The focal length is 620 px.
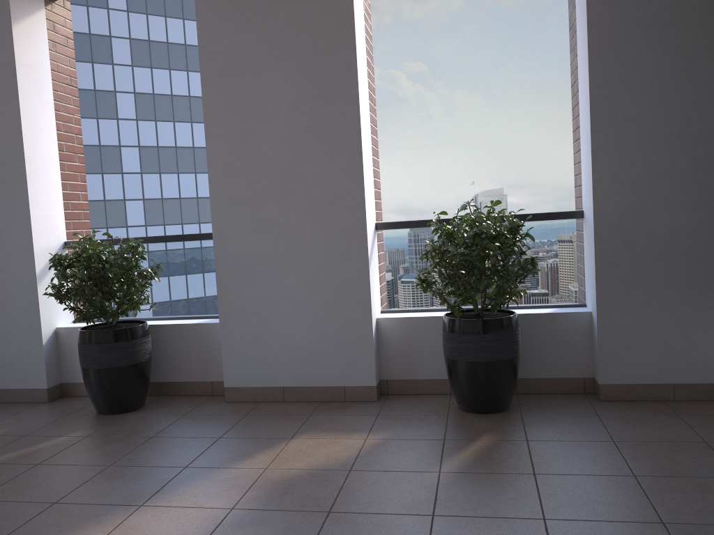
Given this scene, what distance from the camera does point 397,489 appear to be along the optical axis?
256 centimetres

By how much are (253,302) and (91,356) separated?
3.38ft

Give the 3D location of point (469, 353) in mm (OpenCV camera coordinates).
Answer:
(615, 471, 3379)

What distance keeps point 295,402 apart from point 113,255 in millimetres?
1536

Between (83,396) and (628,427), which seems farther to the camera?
(83,396)

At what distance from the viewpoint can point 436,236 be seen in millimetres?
4013

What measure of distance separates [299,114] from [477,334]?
1688 mm

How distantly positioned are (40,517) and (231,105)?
97.6 inches

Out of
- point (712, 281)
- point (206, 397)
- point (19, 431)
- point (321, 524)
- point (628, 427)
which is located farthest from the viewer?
point (206, 397)

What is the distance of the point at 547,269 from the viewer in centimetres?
390

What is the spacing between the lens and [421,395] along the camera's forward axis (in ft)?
12.8

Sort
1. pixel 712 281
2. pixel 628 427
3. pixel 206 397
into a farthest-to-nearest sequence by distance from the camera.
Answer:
pixel 206 397 → pixel 712 281 → pixel 628 427

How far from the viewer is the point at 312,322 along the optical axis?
3859 mm

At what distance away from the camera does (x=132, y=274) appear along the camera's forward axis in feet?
12.7

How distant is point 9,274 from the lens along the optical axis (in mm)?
4246

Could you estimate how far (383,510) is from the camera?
2375 millimetres

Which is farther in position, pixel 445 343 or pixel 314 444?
pixel 445 343

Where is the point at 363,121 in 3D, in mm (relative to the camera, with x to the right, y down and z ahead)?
(41, -897, 3797)

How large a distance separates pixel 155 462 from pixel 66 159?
262cm

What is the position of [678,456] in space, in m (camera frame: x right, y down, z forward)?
(1.41, 0.83, 2.72)

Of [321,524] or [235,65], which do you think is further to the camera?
[235,65]

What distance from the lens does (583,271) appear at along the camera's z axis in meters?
3.85

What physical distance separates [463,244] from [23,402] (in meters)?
3.23
